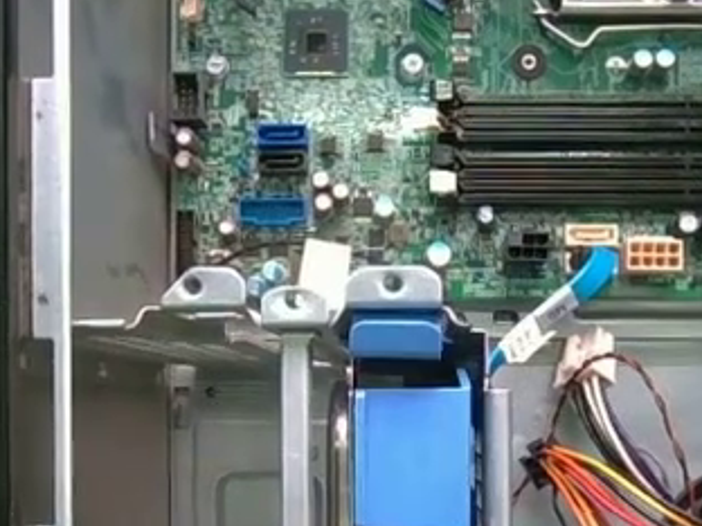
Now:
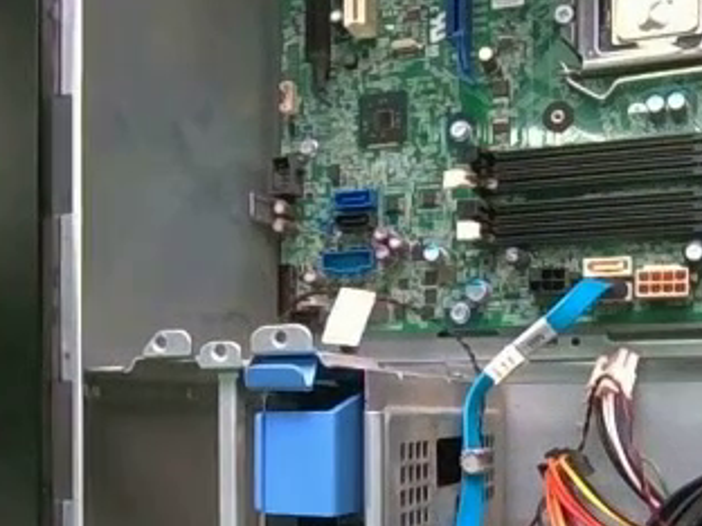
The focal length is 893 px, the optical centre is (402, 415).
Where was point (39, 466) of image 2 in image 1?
[5, 473]
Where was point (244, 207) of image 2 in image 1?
[144, 132]
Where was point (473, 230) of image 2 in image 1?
[449, 182]
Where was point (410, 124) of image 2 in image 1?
[351, 52]
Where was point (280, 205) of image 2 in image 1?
[184, 134]
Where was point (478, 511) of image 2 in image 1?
hidden
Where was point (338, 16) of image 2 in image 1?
out of view
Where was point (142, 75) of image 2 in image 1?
out of view
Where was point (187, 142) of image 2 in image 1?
[97, 29]
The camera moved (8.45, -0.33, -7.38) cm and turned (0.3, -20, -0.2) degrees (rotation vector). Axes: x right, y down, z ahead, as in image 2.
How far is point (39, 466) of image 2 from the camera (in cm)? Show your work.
Match in image 1: (5, 473)
Lens distortion: small
Without the rotation = (5, 473) rotated by (-0.3, 20, 0.2) degrees = (340, 472)
Shift in x = 340 - 39 = 301 px
Pixels from centre = 340 - 402 = -62 px
Depth = (focal length * move right - pixels from centre * move ahead) / shift = (893 * 8.45 - (-62) * (-7.38)) / 301 = (7545.85 - 457.56) / 301 = 7088.29 / 301 = 23.5 cm
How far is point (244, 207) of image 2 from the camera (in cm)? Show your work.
Match in image 1: (144, 132)
Lens distortion: small
Without the rotation = (144, 132) rotated by (-0.3, 20, 0.2) degrees = (464, 147)
Shift in x = 464 - 244 = 220 px
Pixels from centre = 464 - 402 = 62 px
Depth = (focal length * move right - pixels from centre * move ahead) / shift = (893 * 8.45 - 62 * (-7.38)) / 220 = (7545.85 - (-457.56)) / 220 = 8003.41 / 220 = 36.4 cm
